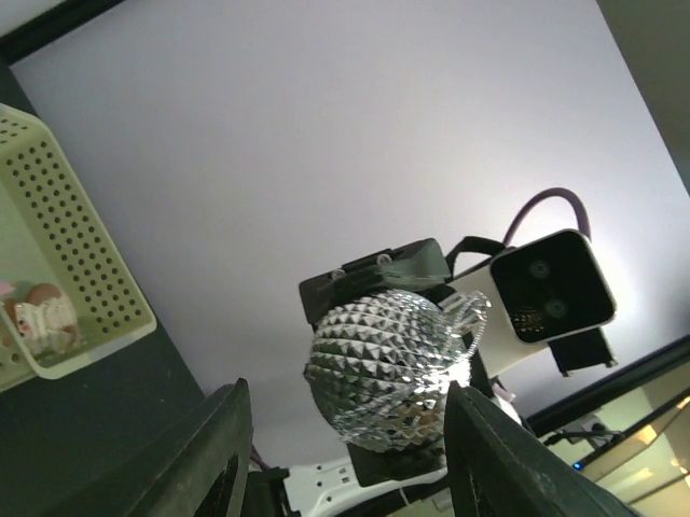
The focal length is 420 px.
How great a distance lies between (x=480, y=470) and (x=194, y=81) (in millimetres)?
802

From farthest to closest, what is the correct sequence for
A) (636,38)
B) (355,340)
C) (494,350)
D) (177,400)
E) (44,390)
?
(636,38)
(177,400)
(44,390)
(494,350)
(355,340)

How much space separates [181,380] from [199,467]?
67.8 cm

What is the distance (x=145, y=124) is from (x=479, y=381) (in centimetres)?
75.0

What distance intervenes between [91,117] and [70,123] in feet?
0.122

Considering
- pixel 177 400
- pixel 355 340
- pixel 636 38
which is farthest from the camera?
pixel 636 38

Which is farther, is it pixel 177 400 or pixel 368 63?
pixel 368 63

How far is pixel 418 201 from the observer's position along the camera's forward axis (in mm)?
756

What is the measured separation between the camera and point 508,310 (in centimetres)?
19.0

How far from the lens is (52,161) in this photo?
51.9cm

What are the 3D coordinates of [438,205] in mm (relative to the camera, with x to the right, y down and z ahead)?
(164, -100, 757)

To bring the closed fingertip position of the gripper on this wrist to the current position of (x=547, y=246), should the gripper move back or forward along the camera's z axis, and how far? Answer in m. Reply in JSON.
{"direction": "forward", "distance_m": 0.084}

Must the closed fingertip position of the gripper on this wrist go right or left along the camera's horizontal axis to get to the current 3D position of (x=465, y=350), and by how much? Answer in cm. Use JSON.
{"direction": "right", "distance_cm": 3.3}

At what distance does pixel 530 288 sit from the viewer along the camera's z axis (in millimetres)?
184

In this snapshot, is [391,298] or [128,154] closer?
[391,298]

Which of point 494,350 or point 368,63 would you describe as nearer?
point 494,350

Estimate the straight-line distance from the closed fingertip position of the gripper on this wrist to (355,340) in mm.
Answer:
19

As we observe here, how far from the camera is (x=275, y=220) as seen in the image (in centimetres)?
75.6

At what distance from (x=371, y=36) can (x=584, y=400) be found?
0.753m

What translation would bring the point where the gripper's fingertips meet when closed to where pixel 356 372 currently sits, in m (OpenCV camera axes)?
(0.002, -0.005, 0.011)

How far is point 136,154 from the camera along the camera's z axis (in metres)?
0.741

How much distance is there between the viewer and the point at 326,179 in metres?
0.751

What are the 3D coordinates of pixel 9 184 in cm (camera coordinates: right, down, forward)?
(-41.8, -9.5, 51.7)

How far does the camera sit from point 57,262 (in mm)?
525

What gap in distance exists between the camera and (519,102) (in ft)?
2.430

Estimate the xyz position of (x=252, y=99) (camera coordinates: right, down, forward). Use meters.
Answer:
(-0.164, -0.283, 0.737)

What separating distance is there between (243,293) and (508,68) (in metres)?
0.616
